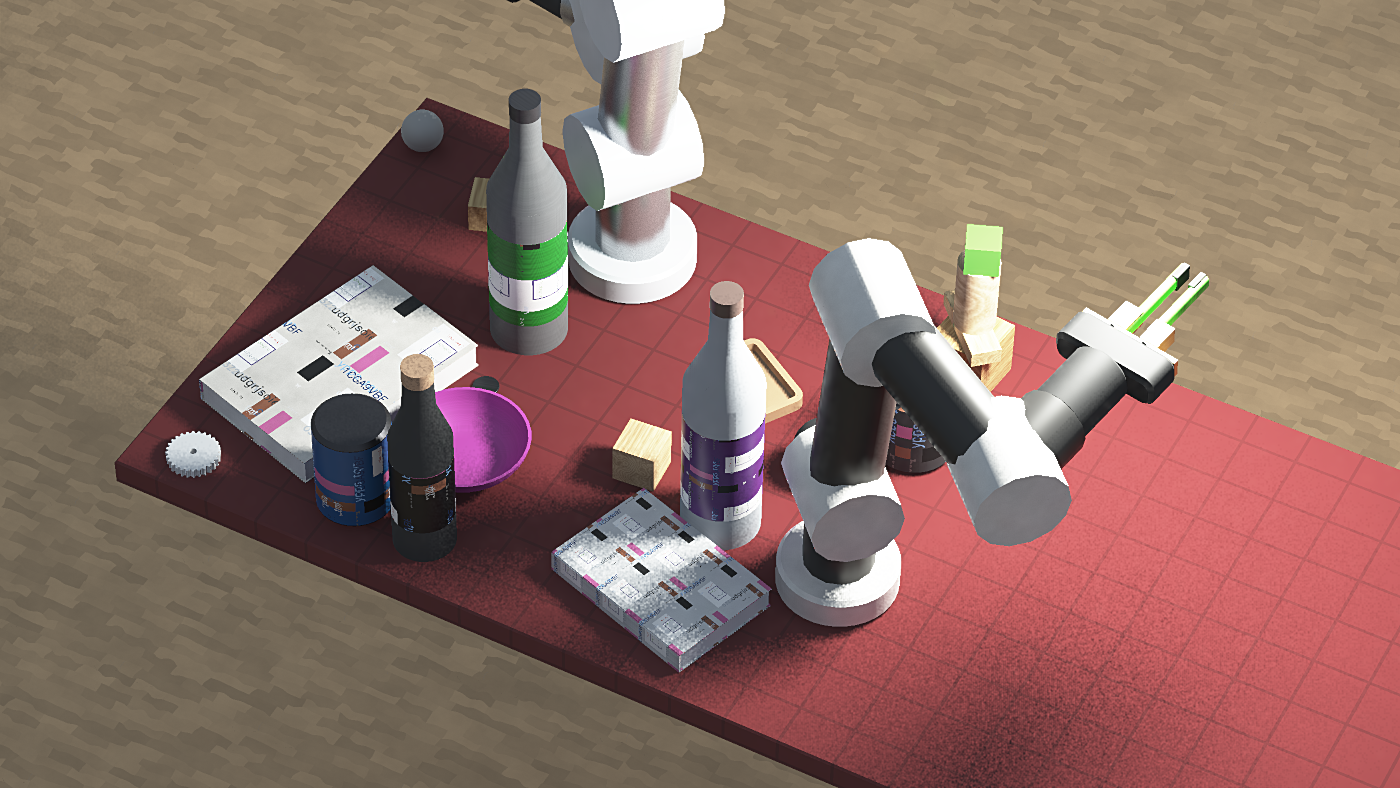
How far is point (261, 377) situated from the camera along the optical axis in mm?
4171

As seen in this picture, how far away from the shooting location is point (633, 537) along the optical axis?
404.4 cm

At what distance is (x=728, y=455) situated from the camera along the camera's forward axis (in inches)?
156.40

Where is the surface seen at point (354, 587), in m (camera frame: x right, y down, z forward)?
(-0.408, 0.228, 5.175)

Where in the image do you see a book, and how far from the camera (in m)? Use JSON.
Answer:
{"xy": [332, 364], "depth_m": 4.184}

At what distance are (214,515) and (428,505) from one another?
0.780 ft

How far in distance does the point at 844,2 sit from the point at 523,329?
1793 mm

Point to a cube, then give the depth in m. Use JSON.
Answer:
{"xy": [641, 454], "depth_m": 4.092}

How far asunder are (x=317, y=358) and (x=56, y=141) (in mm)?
1601

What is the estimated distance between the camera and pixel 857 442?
3.86 meters

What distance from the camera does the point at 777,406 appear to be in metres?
4.18

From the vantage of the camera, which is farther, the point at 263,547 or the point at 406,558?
the point at 263,547

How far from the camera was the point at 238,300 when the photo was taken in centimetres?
549.8

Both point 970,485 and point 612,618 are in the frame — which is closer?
point 970,485

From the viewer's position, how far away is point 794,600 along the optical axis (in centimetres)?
400.0

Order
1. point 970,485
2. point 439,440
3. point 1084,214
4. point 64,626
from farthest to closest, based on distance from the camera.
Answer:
1. point 1084,214
2. point 64,626
3. point 439,440
4. point 970,485

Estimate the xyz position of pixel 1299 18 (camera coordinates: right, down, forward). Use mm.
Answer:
(806, -505, 5894)

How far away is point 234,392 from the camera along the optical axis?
4.16 metres

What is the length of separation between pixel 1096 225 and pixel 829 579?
5.620ft
